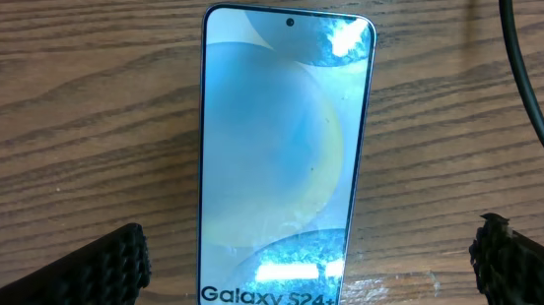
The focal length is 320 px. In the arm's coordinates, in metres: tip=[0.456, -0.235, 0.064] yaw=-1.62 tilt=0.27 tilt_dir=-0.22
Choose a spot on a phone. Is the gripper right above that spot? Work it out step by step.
Phone: pixel (288, 57)
Where the gripper would land: (293, 175)
Gap right in the picture ~ -0.003 m
Gap up in the picture ~ 0.055 m
Picture right, in the arm's axes = (cos(yaw), sin(yaw)) = (cos(-1.62), sin(-1.62)) = (-0.049, -0.999)
Picture up, in the arm's axes = (-sin(yaw), cos(yaw)) = (0.999, -0.049)
Move = gap right * picture right + gap up * picture up = -0.003 * (-0.049, -0.999) + 0.055 * (0.999, -0.049) = (0.055, 0.000) m
Goal = tip + move = (0.456, -0.235) + (0.055, 0.000) = (0.511, -0.235) m
Distance to move = sqrt(0.055**2 + 0.000**2) = 0.055 m
Lined up (within 0.02 m)? 0.055 >= 0.02, so no
